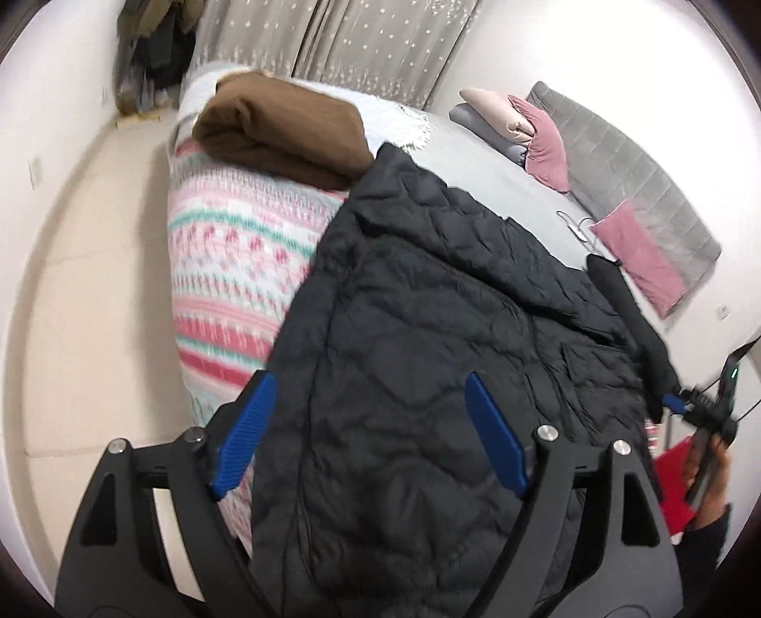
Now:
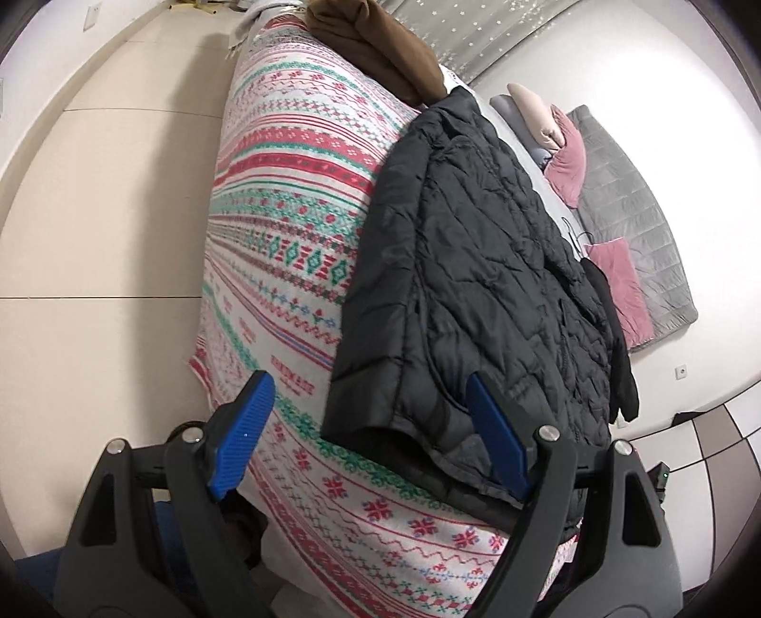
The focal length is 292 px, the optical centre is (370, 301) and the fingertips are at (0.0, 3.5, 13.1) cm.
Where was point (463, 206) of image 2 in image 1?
[385, 340]
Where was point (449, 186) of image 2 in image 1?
[365, 321]
